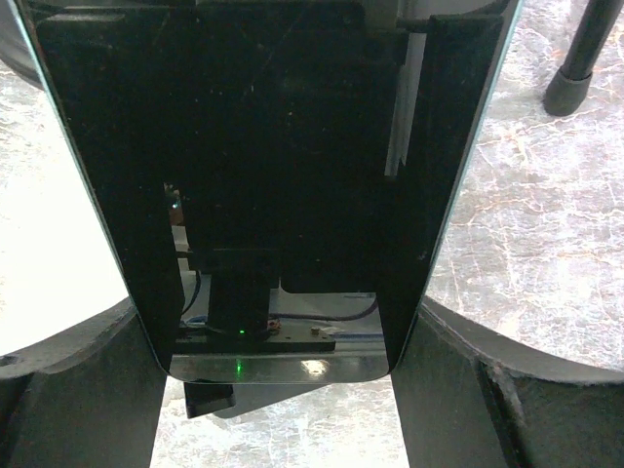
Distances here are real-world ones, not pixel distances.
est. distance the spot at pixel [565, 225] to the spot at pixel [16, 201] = 11.2 inches
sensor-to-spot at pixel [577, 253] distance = 9.3 inches
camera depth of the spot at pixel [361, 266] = 3.9 inches
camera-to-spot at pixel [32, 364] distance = 2.7 inches
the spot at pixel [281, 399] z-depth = 8.0 inches
